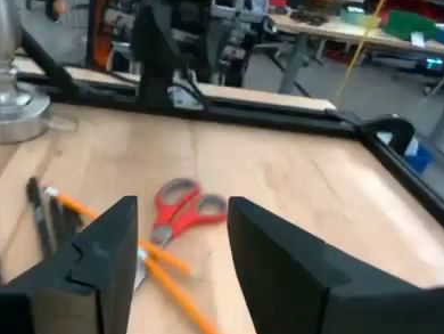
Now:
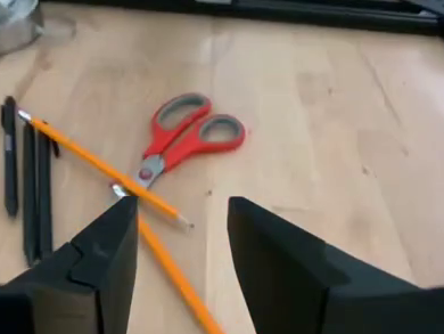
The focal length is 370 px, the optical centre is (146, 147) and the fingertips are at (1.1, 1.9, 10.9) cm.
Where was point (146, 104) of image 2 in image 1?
[146, 186]
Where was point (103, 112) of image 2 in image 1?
[111, 191]
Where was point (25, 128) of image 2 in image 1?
[50, 202]
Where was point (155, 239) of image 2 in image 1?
[176, 288]
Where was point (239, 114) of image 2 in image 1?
[222, 194]
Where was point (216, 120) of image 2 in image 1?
[207, 198]
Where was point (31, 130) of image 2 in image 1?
[55, 204]
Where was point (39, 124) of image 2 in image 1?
[64, 199]
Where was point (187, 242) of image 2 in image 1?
[199, 293]
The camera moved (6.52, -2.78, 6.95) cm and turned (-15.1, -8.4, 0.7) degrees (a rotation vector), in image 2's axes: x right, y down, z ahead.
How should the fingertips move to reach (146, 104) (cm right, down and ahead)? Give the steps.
In image 1: (146, 186)
Lens distortion: small
With the camera's turn undone = (146, 186) rotated by (15.1, 8.4, -0.7) degrees = (201, 87)
Parallax in x = 201 - 146 = 55 px
Pixels from centre = 201 - 146 = 55 px
Depth = (focal length * move right - pixels from centre * move ahead) / parallax = (370 * 6.52 - 55 * 6.95) / 55 = (2412.4 - 382.25) / 55 = 2030.15 / 55 = 36.9 cm
Right of the camera = (x - centre x) * depth / focal length = (146 - 146) * 36.9 / 370 = 0.0 cm
Down from the camera = (y - centre y) * depth / focal length = (104 - 147) * 36.9 / 370 = -4.3 cm
From the fingertips = (right, down, depth) - fingertips = (0.0, -4.3, 36.9) - (1.1, 1.9, 10.9) = (-1.1, -6.2, 26.0) cm
Between the fingers? no
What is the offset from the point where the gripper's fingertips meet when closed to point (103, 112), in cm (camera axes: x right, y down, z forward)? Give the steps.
In image 1: (111, 191)
Lens distortion: small
With the camera's turn undone = (111, 191) rotated by (15.1, 8.4, -0.7) degrees = (166, 93)
Parallax in x = 166 - 103 = 63 px
Pixels from centre = 166 - 146 = 20 px
Depth = (focal length * move right - pixels from centre * move ahead) / parallax = (370 * 6.52 - 20 * 6.95) / 63 = (2412.4 - 139) / 63 = 2273.4 / 63 = 36.1 cm
Right of the camera = (x - centre x) * depth / focal length = (103 - 146) * 36.1 / 370 = -4.2 cm
Down from the camera = (y - centre y) * depth / focal length = (112 - 147) * 36.1 / 370 = -3.4 cm
From the fingertips = (right, down, depth) - fingertips = (-4.2, -3.4, 36.1) - (1.1, 1.9, 10.9) = (-5.3, -5.3, 25.2) cm
Between the fingers? no
